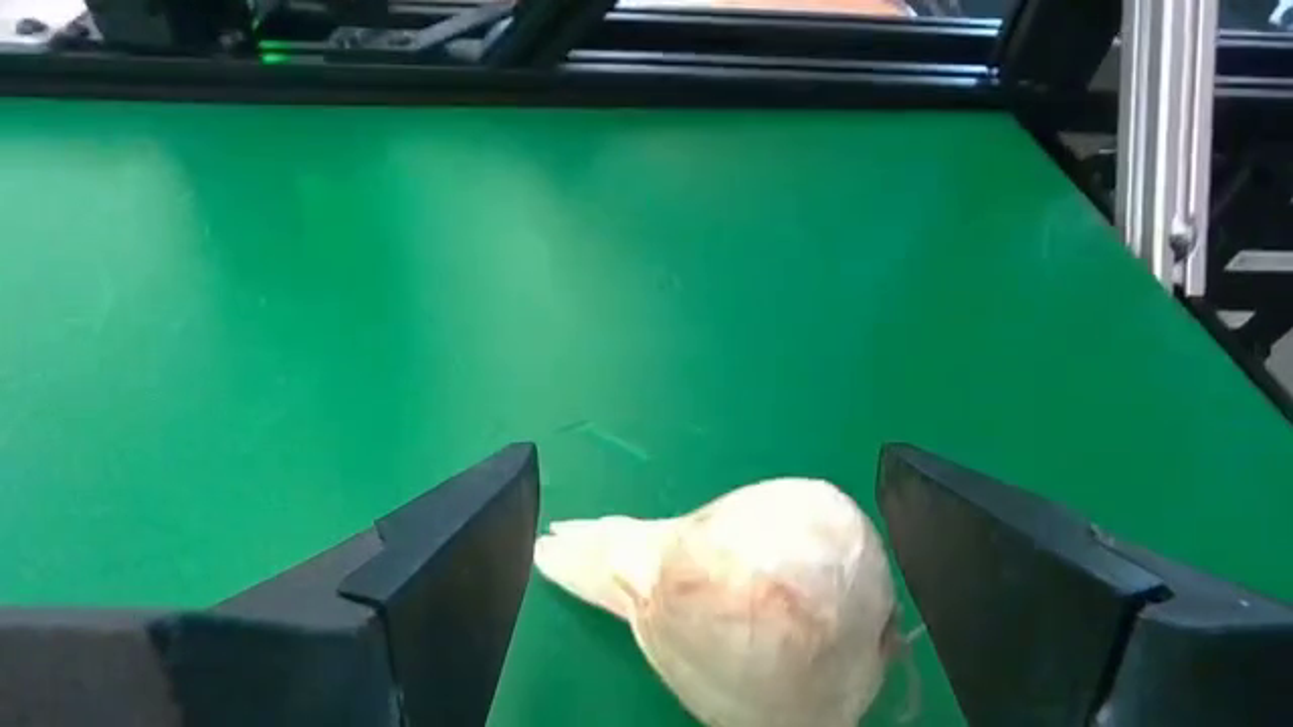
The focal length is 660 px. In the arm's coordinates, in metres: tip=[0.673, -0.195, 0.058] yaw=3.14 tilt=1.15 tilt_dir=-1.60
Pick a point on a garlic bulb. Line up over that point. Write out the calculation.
Garlic bulb: pixel (748, 584)
Spot straight below the gripper: (712, 485)
Error right in the image ≈ 0.004 m
Error up in the image ≈ -0.020 m
Image right, in the arm's axes = (cos(yaw), sin(yaw)) = (cos(3.14), sin(3.14)) = (-1.000, 0.002)
Image up, in the arm's axes = (-sin(yaw), cos(yaw)) = (-0.002, -1.000)
Move = error right × image right + error up × image up = 0.004 × (-1.000, 0.002) + (-0.020) × (-0.002, -1.000) = (-0.004, 0.020) m
Goal = tip + move = (0.673, -0.195) + (-0.004, 0.020) = (0.669, -0.175) m
Length of the move = √((-0.004)² + 0.020²) = 0.02040 m
Lined up already (within 0.02 m)? 0.02040 ≥ 0.02, so no
